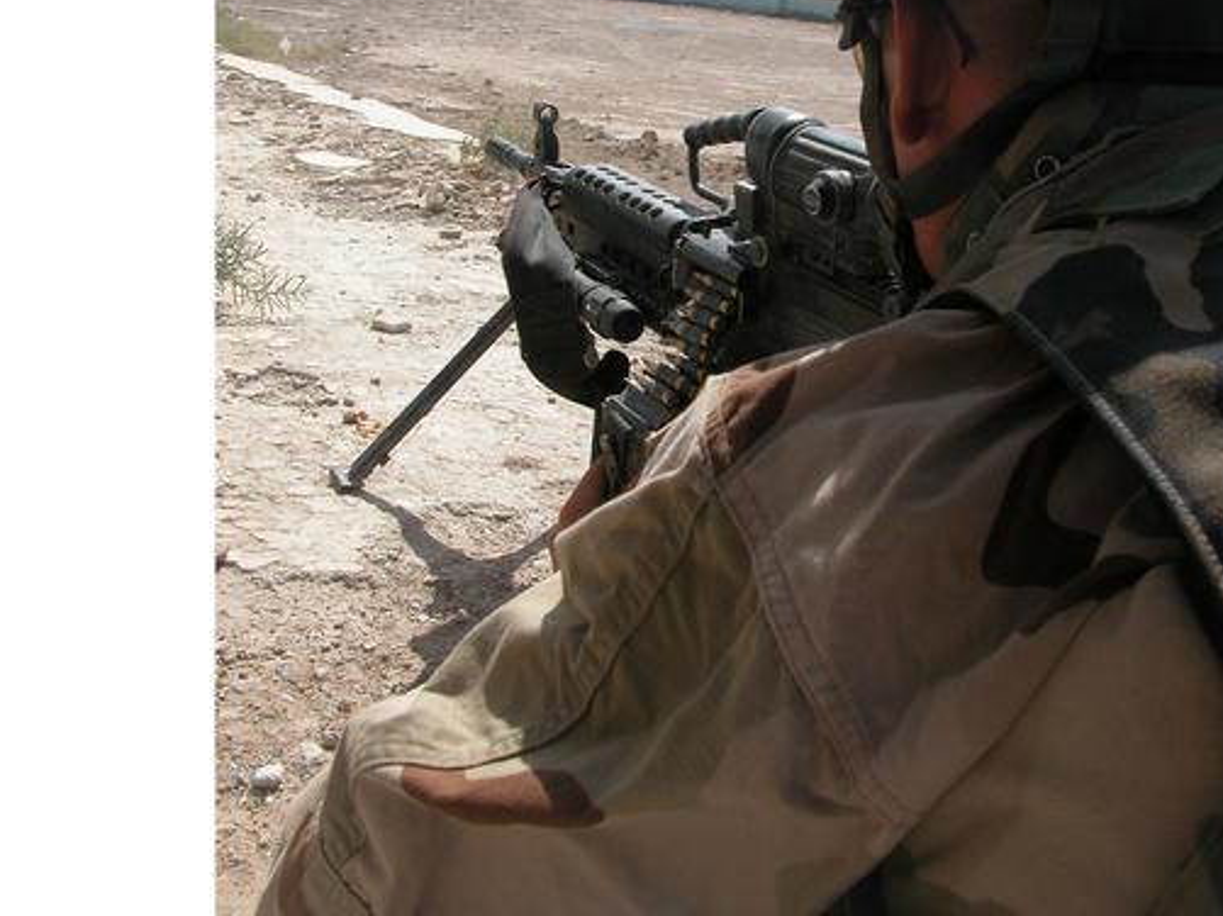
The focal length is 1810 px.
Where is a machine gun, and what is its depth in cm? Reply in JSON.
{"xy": [695, 266], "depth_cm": 125.1}
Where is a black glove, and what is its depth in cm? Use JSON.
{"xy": [551, 305], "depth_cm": 138.8}
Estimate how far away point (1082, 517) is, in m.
0.594
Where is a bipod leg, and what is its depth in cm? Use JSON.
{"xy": [420, 405], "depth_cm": 154.7}
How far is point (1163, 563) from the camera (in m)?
0.577
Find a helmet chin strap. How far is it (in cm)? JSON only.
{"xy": [1063, 57], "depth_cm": 73.2}
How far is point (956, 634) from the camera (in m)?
0.592
